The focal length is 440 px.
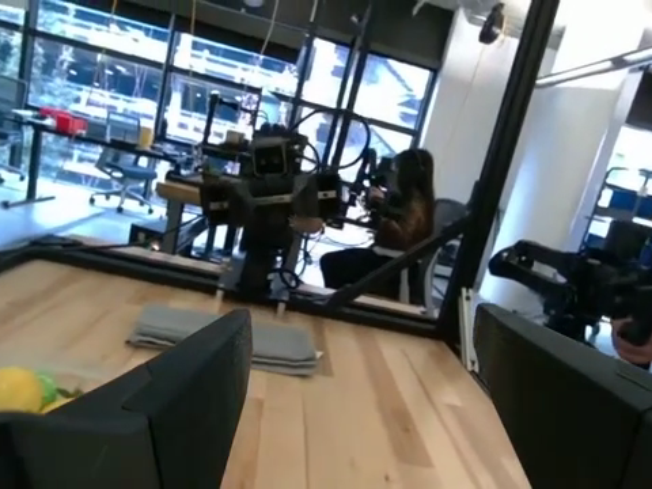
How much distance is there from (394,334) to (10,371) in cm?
59.6

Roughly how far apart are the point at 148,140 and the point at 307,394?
383.3cm

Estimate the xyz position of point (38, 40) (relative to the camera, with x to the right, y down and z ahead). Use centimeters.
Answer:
(-256.3, -182.2, 386.8)

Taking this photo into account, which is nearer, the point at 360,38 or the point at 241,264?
the point at 241,264

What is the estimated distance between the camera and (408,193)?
89.69 inches

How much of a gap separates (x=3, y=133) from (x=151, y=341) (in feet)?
14.394

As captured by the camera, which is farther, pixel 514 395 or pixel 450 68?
pixel 450 68

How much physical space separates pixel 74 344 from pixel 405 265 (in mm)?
536

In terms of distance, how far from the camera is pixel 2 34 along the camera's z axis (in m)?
3.797

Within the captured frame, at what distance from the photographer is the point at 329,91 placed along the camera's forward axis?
432.4 cm

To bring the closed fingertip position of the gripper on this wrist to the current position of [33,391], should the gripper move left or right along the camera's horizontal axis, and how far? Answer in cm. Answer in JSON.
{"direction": "left", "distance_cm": 21.5}

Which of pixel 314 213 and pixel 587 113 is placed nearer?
pixel 314 213

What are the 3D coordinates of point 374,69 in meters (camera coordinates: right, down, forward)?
(0.483, -1.755, 4.438)

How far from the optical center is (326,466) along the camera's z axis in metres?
0.400

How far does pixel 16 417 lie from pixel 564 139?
16.471 feet

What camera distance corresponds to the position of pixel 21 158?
3.977 meters

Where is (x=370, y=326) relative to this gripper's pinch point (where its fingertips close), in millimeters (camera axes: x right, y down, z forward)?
(70, 128, 683)

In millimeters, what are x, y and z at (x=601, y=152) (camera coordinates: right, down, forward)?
(2584, -862, 4140)

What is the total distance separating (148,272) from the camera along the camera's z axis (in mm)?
754

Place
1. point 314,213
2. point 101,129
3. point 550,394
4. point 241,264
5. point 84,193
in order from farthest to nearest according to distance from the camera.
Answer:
point 84,193, point 101,129, point 241,264, point 314,213, point 550,394

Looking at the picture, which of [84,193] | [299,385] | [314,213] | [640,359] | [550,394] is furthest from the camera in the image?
[84,193]

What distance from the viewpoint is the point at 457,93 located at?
4.478 metres

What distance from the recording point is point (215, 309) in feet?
2.301

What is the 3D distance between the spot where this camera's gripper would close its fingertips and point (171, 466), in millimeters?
57

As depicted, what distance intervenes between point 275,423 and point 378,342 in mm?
316

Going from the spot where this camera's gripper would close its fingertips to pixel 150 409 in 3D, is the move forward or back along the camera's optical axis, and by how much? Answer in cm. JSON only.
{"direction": "back", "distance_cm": 5.0}

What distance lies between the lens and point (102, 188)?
414.1cm
